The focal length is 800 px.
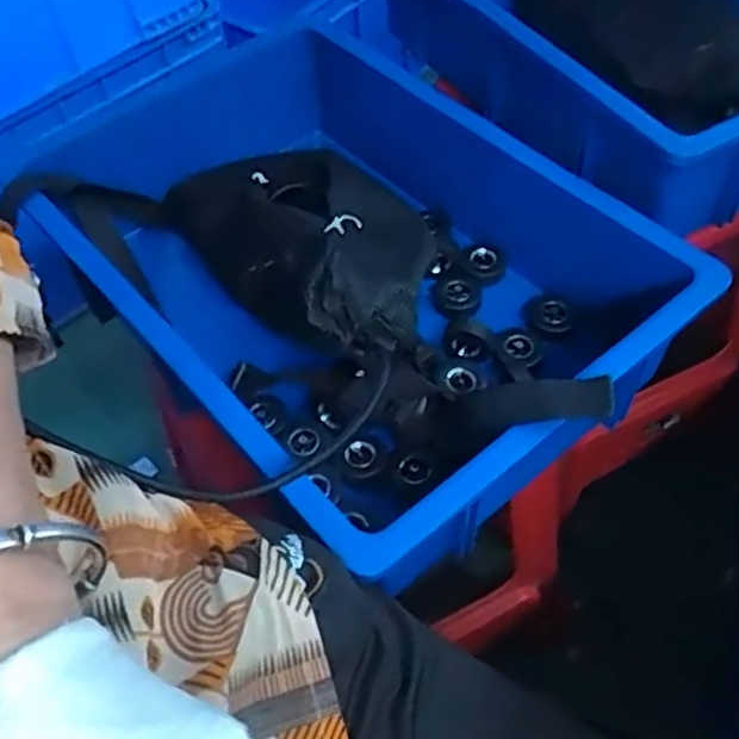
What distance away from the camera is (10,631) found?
23.0 centimetres

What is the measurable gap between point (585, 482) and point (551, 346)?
421 mm

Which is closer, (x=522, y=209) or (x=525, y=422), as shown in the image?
(x=525, y=422)

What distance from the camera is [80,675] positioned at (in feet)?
0.735

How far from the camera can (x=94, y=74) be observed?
1.076 meters

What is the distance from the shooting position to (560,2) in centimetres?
92.5

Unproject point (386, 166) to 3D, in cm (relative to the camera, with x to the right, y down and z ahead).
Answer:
(1.5, -17.9, 71.1)

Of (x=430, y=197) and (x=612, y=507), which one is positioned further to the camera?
(x=612, y=507)

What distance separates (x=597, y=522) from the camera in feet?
3.237

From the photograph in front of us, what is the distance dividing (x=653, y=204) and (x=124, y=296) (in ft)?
1.275

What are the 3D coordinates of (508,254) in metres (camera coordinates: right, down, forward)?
(0.115, -0.095, 0.667)

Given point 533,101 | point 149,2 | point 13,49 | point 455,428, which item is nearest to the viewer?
point 455,428

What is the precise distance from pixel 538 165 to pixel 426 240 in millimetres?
99

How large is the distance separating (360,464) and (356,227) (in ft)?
0.541

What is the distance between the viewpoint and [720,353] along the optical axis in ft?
2.910

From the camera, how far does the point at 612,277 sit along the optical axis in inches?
23.48

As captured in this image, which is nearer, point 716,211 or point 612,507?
point 716,211

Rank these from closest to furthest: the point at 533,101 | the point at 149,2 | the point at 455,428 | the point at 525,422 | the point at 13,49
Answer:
the point at 525,422, the point at 455,428, the point at 533,101, the point at 13,49, the point at 149,2

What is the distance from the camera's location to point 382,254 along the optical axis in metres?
0.564

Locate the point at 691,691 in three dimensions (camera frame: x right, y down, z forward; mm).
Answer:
(368, 368, 906)

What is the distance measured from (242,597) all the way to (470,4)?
54.0 cm

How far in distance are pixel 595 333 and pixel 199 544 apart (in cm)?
35.2

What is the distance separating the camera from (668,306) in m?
0.511
